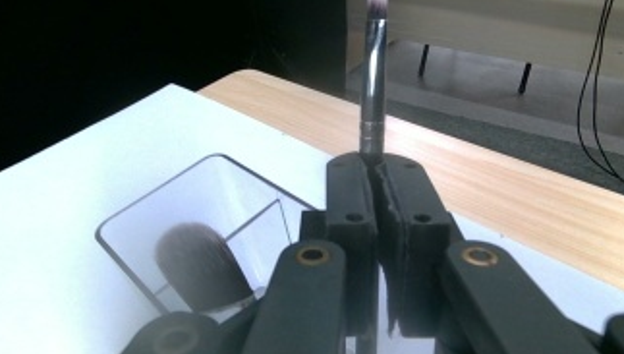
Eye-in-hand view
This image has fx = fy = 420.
I want to know how far the point at (99, 269) is from the camera. In centimetres, please. Answer: 28.7cm or so.
Which one is farther, camera-wise: the point at (597, 111) or the point at (447, 304)? Answer: The point at (597, 111), by depth.
Roughly how much farther back than the point at (443, 296) is the point at (234, 184)? In centimetres, please. Answer: I'd say 11.2cm.
ok so the point at (14, 24) and the point at (534, 80), which one is further away from the camera in this shot Answer: The point at (534, 80) is more distant.
Give me the direct distance from the point at (443, 296) to the point at (99, 269). In centimetres, please. Answer: It comes to 27.1cm.
how far is it the point at (534, 80) to the point at (447, 304)
In centimetres, please. Answer: 182.1cm or so.
